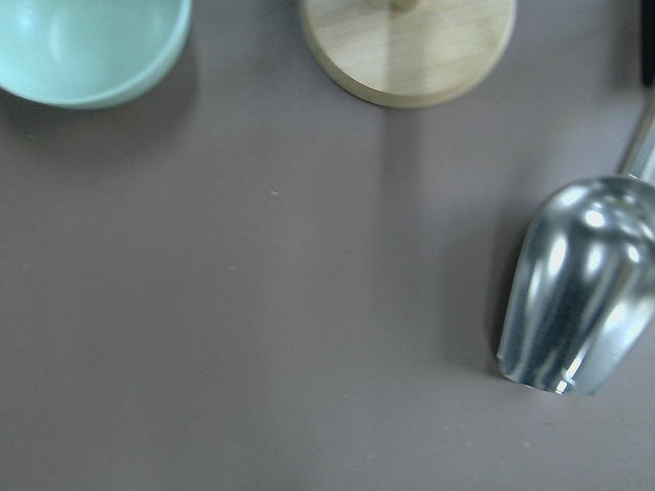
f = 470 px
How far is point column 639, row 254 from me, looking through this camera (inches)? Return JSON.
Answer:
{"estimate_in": 11}
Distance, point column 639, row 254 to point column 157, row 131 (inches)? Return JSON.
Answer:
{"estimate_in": 12}
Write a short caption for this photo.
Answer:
Kitchen items on a grey surface
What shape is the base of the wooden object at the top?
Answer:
The wooden base is round, like a disc.
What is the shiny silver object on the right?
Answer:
It is a metal scoop.
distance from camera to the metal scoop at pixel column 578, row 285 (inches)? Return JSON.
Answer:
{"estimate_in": 11}
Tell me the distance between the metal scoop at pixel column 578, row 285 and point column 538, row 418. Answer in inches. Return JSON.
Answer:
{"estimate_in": 4}
